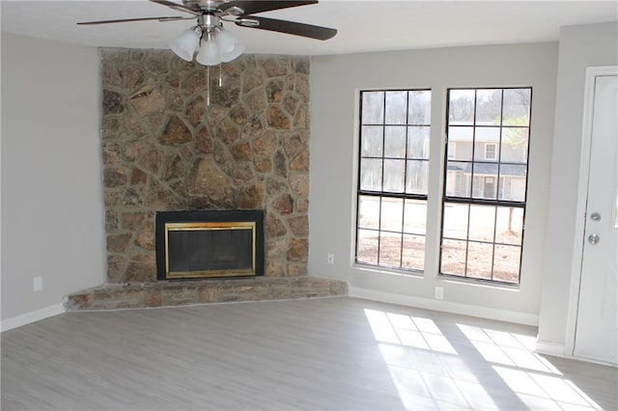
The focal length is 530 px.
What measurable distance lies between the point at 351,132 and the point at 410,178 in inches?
28.9

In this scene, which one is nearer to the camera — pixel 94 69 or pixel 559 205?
pixel 559 205

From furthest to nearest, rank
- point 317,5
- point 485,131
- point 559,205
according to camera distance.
1. point 485,131
2. point 559,205
3. point 317,5

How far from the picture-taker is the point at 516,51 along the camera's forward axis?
179 inches

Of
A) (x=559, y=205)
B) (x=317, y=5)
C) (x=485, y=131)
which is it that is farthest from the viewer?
(x=485, y=131)

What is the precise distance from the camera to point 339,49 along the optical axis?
498cm

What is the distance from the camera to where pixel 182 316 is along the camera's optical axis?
4.85 m

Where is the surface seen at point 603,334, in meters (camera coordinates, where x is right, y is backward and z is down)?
(2.16, -3.92, 0.95)

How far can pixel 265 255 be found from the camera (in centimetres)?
553

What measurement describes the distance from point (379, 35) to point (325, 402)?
110 inches

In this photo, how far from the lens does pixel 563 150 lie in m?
3.95

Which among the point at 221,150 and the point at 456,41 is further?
the point at 221,150

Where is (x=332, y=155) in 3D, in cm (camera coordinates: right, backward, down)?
(24, -542, -50)

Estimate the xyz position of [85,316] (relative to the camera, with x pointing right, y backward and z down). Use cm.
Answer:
(-202, -482, 101)

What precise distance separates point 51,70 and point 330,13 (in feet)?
8.79

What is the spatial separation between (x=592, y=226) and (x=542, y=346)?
100cm

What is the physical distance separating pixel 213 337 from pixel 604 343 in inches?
118

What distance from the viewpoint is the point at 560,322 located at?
4.06 metres

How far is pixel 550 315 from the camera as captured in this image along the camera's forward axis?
410 cm

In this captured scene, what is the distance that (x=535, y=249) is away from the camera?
4.61m

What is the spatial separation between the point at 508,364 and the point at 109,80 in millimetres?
4275

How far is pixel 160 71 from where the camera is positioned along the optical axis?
5207 mm

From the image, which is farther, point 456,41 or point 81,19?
point 456,41
